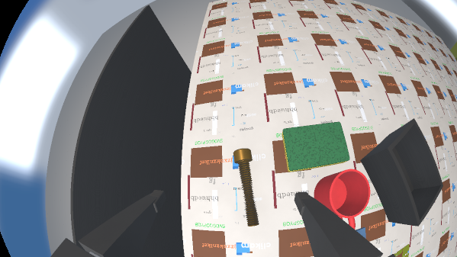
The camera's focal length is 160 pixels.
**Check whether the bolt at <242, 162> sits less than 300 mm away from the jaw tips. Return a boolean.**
true

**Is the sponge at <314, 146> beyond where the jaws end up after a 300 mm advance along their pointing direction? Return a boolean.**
false

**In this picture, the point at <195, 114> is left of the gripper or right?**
left

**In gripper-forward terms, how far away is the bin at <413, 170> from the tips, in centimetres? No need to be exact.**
approx. 8 cm

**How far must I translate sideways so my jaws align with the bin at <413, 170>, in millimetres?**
366 mm right

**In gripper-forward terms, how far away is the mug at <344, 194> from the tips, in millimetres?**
approx. 107 mm

